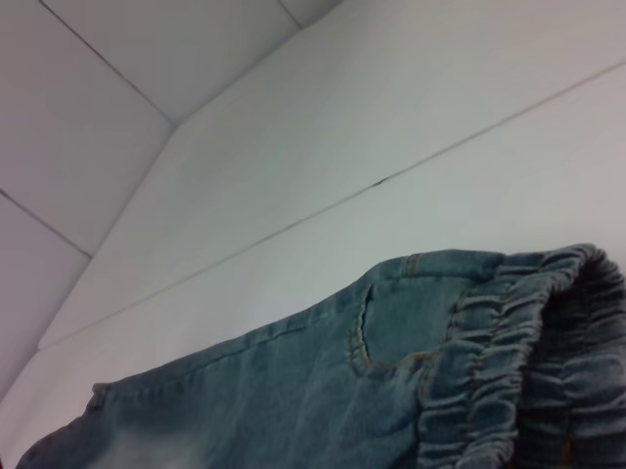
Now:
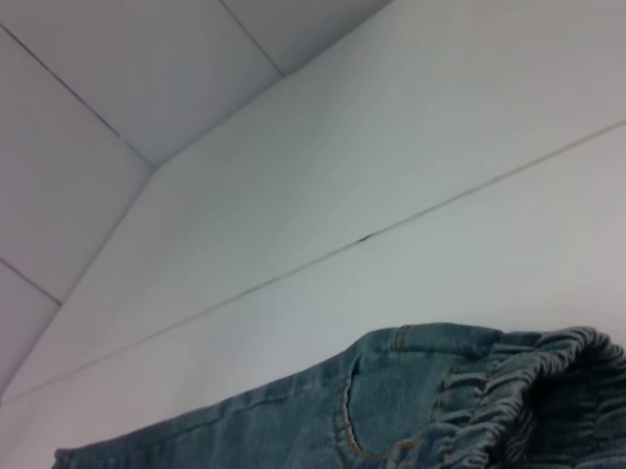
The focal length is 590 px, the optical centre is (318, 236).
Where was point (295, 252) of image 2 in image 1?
[314, 199]
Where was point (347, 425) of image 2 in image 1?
[361, 344]
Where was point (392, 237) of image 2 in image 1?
[407, 181]
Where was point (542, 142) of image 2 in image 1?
[554, 83]
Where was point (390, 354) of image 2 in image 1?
[401, 280]
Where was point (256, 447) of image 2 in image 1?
[279, 371]
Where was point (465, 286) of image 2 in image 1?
[475, 223]
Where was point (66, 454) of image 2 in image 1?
[103, 388]
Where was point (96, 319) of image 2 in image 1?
[125, 269]
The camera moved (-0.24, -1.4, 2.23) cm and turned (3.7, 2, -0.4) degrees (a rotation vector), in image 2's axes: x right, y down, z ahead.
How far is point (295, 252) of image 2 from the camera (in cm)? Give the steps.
In image 1: (314, 199)
Lens distortion: small
Corrected for the turn = (314, 199) rotated by (-3.7, -2, 0.4) degrees = (294, 237)
Disparity in y = 237 − 252 = -15 px
Pixels from centre = 237 − 236 = 1 px
Depth = (focal length × move down − pixels from centre × move ahead) ÷ disparity = (590 × (-1.4) − 1 × 2.23) ÷ (-15) = (-826 − 2.23) ÷ (-15) = -828.23 ÷ (-15) = 55.2 cm
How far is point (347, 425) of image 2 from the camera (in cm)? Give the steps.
In image 1: (361, 344)
Lens distortion: small
Corrected for the turn = (361, 344) rotated by (-3.7, -2, 0.4) degrees = (340, 384)
Disparity in y = 384 − 425 = -41 px
Pixels from centre = 384 − 236 = 148 px
Depth = (focal length × move down − pixels from centre × move ahead) ÷ disparity = (590 × (-1.4) − 148 × 2.23) ÷ (-41) = (-826 − 330.04) ÷ (-41) = -1156.04 ÷ (-41) = 28.2 cm
